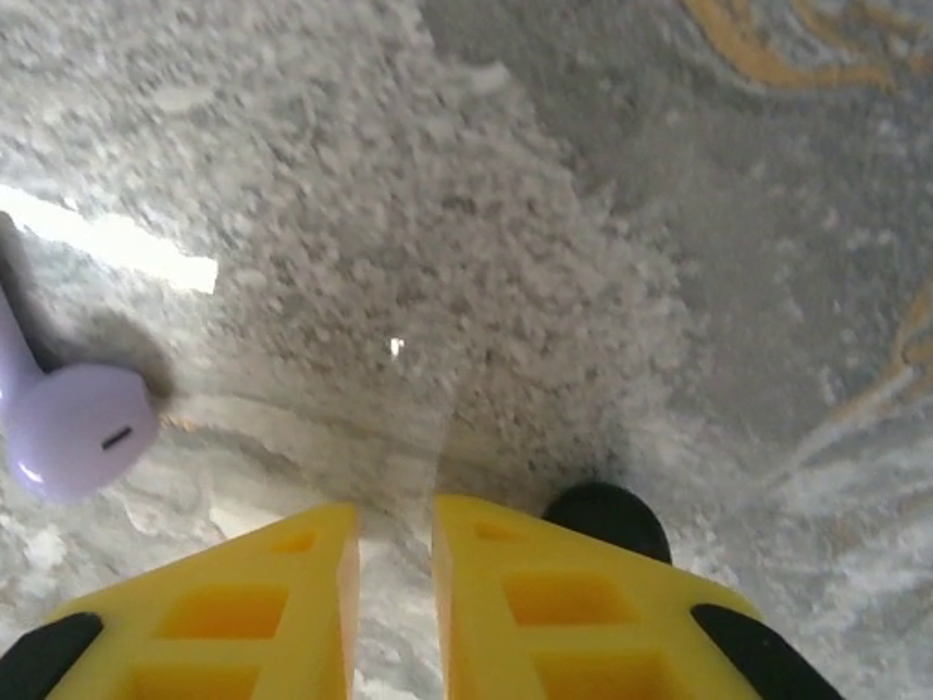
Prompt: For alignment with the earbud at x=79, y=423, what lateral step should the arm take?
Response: 34 mm to the left

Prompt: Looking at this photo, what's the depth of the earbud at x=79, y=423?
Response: approx. 78 mm

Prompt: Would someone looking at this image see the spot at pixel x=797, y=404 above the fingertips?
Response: yes

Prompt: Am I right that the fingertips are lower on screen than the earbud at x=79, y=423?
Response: yes

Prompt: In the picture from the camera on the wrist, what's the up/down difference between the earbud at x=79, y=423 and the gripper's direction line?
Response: 22 mm up

